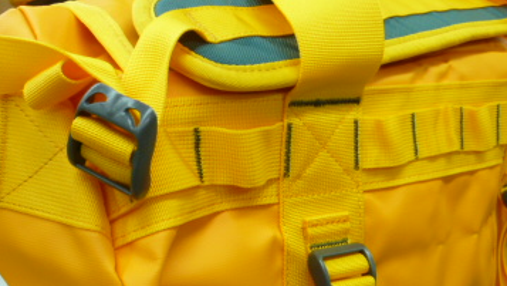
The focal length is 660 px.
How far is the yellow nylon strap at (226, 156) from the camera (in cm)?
43.5
